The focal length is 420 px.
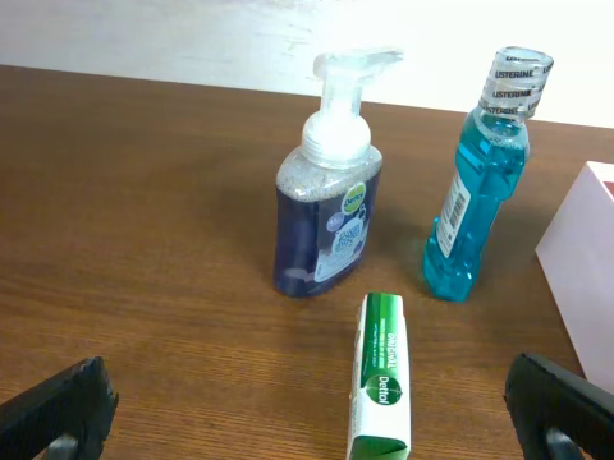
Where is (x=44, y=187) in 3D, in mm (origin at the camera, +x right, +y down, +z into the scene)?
(-253, -41, 402)

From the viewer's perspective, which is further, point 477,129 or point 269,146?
point 269,146

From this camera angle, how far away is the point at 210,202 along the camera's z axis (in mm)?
396

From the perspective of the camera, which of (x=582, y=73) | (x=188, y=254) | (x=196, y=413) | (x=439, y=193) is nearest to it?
(x=196, y=413)

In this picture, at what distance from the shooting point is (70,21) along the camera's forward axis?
23.14 inches

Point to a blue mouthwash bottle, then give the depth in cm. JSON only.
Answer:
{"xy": [482, 180], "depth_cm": 24.8}

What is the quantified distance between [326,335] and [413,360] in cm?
6.0

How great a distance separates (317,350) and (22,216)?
0.288m

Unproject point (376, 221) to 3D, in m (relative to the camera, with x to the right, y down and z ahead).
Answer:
(0.065, -0.008, 0.386)

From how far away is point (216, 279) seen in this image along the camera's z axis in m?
0.322

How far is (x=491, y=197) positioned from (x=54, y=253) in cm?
32.9

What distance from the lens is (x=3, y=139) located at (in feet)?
1.537

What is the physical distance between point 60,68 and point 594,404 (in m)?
0.760

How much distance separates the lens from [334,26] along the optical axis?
0.548m

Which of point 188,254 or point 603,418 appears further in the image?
point 188,254

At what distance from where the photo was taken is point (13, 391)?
0.809 ft

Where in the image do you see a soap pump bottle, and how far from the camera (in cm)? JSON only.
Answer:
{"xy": [329, 206], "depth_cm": 25.6}

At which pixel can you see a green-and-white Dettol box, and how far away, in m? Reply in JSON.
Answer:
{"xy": [380, 375], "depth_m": 0.197}

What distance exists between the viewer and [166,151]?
46.4 cm

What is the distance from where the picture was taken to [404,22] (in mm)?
533
